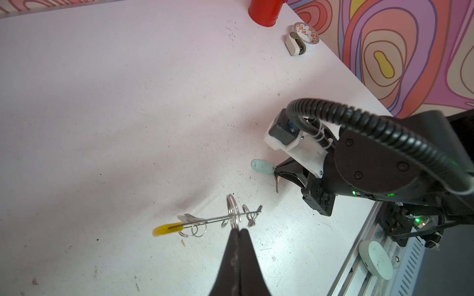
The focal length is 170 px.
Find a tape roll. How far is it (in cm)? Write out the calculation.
Location: (305, 31)
Opposite edges: (299, 22), (314, 47)
Size in pixels = sqrt((314 - 299)^2 + (47 - 22)^2) = 29 px
Actual size ≈ 9.6 cm
Distance from the camera = focal length * actual size / size in pixels = 170 * 9.6 / 29 = 56.3 cm
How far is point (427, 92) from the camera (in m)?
0.495
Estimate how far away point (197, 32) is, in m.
0.418
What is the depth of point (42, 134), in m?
0.248
